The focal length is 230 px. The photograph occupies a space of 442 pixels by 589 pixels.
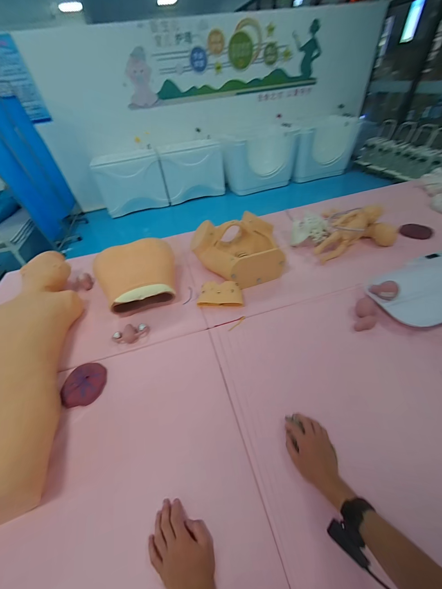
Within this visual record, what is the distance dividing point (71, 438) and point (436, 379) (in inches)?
43.32

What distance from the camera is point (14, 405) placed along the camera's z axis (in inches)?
23.44

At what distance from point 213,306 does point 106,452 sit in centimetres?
57.6

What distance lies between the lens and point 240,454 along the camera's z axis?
0.595 meters

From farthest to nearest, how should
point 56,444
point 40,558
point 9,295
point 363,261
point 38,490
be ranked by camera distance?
1. point 9,295
2. point 363,261
3. point 56,444
4. point 38,490
5. point 40,558

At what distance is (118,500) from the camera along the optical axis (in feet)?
1.909

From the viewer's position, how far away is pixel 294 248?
47.48 inches

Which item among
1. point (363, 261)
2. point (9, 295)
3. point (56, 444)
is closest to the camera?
point (56, 444)

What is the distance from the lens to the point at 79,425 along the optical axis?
0.673 meters

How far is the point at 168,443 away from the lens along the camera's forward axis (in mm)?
670

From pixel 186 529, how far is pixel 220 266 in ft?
2.634

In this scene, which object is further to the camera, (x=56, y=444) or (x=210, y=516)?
(x=56, y=444)

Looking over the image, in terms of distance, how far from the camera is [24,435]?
584mm

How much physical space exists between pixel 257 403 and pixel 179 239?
909 millimetres

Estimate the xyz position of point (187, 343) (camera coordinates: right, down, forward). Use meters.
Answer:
(-0.127, 0.185, 0.861)

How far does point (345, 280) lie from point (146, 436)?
3.352 feet

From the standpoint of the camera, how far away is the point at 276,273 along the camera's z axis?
3.314ft

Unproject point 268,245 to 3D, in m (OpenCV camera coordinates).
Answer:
(0.227, -0.235, 1.102)

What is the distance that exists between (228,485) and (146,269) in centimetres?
78.1

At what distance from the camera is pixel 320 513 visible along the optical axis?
1.556 ft

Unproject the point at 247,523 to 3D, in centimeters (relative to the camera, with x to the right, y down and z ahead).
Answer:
(5.9, 50.6, 50.7)

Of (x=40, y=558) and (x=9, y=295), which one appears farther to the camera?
(x=9, y=295)

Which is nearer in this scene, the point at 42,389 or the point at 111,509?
the point at 111,509
